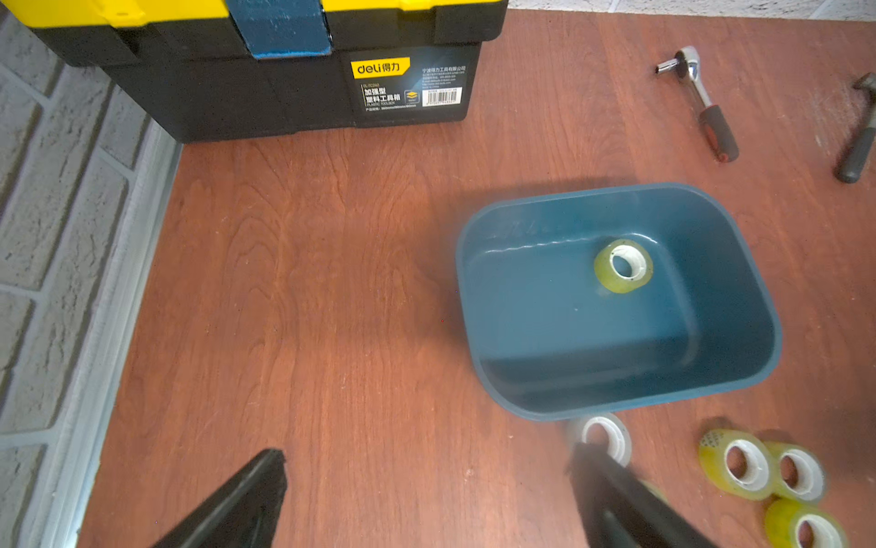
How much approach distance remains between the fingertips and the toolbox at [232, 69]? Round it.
0.26 metres or so.
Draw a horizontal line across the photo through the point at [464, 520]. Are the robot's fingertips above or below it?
In the photo, the robot's fingertips are above the point at [464, 520].
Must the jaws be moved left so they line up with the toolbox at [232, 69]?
Yes.
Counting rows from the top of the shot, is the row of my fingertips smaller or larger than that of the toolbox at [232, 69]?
The row number is larger for the fingertips.
